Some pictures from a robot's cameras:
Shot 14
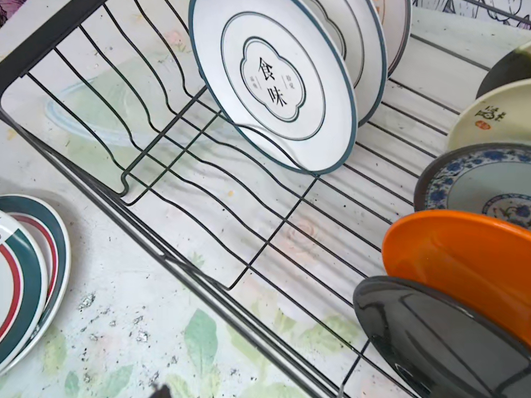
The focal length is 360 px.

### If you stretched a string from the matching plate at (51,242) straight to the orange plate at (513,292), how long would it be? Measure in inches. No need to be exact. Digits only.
16

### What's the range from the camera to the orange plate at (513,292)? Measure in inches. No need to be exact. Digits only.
8

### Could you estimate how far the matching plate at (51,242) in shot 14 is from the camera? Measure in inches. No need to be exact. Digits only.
15

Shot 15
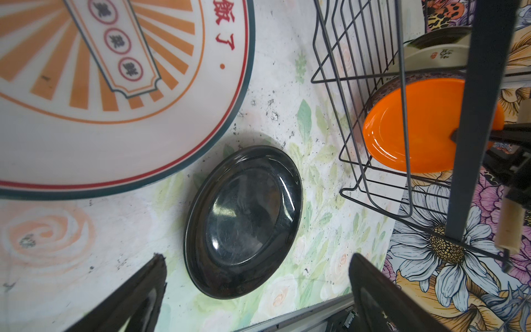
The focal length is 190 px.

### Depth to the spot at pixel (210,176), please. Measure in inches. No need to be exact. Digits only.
6

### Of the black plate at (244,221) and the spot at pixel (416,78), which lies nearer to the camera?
black plate at (244,221)

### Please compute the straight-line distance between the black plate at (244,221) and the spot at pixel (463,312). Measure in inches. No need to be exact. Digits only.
30

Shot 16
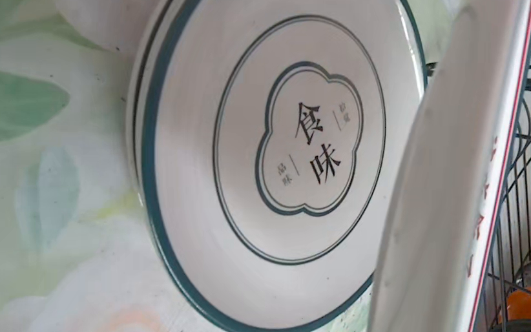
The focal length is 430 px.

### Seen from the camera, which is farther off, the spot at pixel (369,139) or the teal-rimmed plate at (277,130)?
spot at pixel (369,139)

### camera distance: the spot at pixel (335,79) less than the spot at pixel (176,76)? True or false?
false

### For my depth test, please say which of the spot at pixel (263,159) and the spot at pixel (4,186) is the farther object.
spot at pixel (263,159)

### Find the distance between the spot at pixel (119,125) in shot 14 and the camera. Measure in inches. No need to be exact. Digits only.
18

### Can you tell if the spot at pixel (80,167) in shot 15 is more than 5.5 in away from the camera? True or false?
false

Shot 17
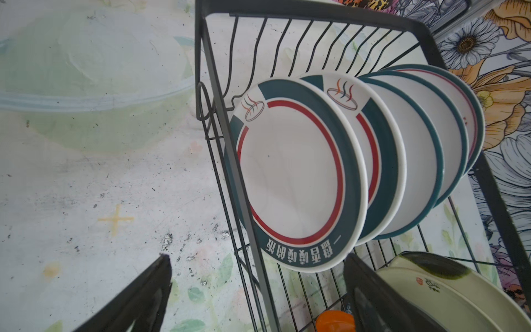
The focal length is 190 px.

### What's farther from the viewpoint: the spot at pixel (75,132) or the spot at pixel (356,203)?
spot at pixel (75,132)

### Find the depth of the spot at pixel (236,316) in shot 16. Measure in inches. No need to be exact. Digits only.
7

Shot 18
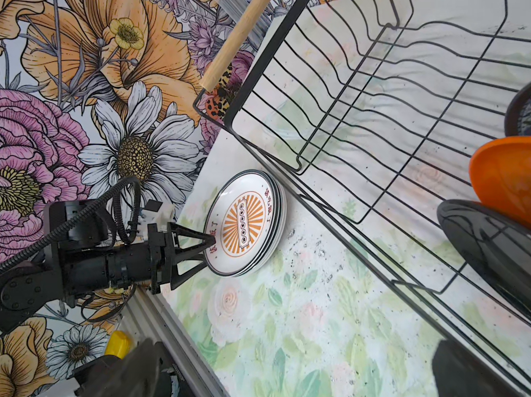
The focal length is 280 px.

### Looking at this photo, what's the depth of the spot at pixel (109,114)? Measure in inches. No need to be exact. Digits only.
26

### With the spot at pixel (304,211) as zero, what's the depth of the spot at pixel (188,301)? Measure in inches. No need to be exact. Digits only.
5

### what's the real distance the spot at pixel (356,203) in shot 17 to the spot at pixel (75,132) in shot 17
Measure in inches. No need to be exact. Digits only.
12

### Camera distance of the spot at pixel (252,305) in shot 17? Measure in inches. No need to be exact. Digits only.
10

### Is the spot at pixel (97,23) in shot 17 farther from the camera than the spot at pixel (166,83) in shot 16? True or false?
true

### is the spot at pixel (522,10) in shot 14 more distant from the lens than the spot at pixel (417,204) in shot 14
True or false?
true

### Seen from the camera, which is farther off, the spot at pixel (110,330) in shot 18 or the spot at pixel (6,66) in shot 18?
spot at pixel (110,330) in shot 18

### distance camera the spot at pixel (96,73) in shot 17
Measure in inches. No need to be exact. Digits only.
9

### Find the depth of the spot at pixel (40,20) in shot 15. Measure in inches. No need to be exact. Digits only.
3

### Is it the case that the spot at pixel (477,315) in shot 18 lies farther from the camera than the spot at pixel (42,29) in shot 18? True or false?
false

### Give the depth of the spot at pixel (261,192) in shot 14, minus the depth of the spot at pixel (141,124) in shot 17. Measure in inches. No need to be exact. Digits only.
5

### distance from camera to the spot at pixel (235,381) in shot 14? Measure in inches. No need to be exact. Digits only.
12

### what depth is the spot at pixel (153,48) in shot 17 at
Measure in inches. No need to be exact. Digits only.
11

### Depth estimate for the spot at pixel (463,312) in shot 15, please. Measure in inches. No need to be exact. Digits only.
21

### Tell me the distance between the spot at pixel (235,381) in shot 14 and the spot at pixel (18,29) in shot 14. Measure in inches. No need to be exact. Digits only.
22

